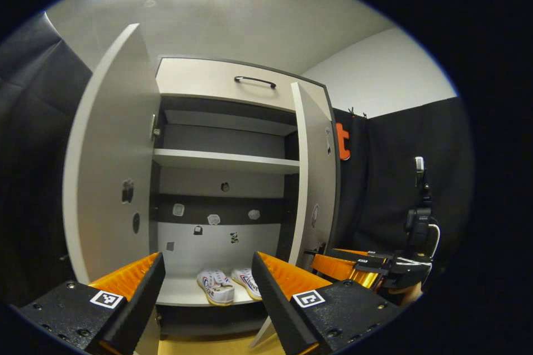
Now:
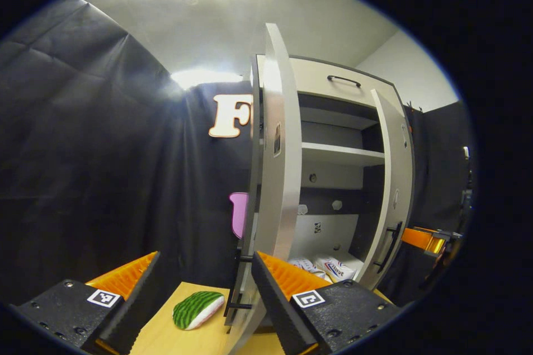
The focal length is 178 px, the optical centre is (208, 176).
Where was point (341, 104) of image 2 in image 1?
[251, 108]
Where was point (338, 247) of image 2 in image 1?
hidden
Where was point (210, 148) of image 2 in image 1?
hidden
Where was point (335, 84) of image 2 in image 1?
[242, 85]
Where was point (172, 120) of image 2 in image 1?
hidden
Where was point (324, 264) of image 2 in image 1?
[240, 276]
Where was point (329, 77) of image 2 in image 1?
[236, 78]
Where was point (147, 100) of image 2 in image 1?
[68, 106]
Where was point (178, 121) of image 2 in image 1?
hidden
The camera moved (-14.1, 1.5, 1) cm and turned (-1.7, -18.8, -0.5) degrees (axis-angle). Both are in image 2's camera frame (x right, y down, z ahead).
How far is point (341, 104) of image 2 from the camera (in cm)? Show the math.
Match in image 1: (251, 108)
Lens distortion: too large to triangulate
Depth by eye ≈ 36.1 cm
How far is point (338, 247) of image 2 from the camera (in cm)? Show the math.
Match in image 1: hidden, so can't triangulate
Depth by eye ≈ 56.7 cm
